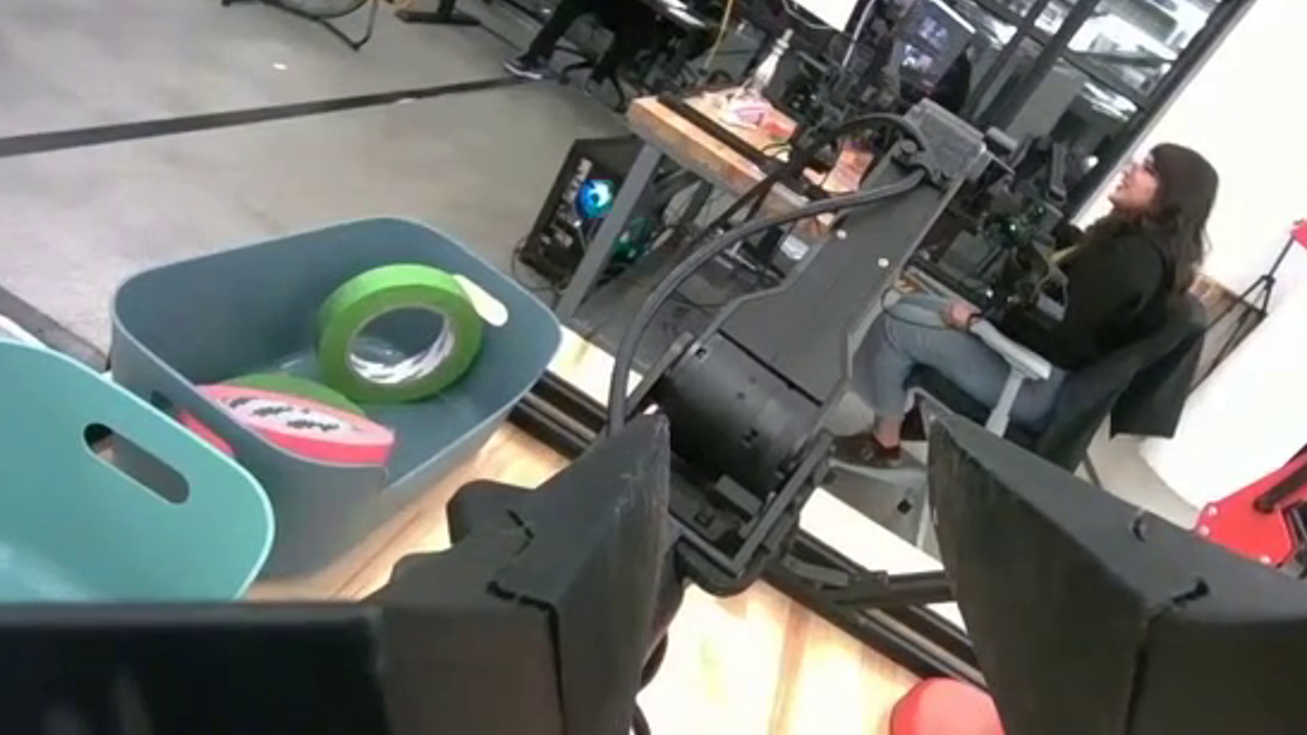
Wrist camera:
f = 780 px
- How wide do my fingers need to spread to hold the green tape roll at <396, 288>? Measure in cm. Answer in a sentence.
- The real width of the green tape roll at <396, 288> is roughly 11.6 centimeters.
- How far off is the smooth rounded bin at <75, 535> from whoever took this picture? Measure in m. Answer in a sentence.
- The smooth rounded bin at <75, 535> is at a depth of 0.388 meters.
